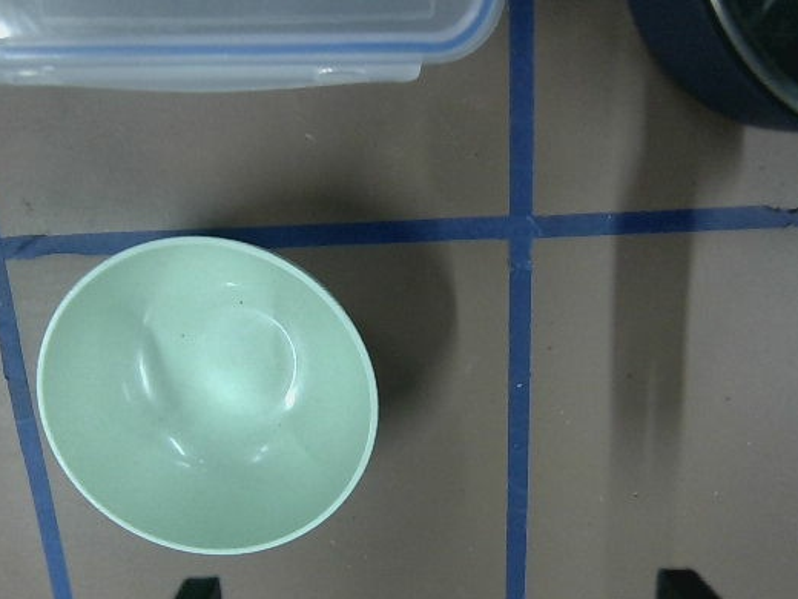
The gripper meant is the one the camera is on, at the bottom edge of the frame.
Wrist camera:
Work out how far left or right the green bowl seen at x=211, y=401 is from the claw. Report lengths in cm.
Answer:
9.3 cm left.
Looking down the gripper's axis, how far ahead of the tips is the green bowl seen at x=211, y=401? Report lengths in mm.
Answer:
Still 170 mm.
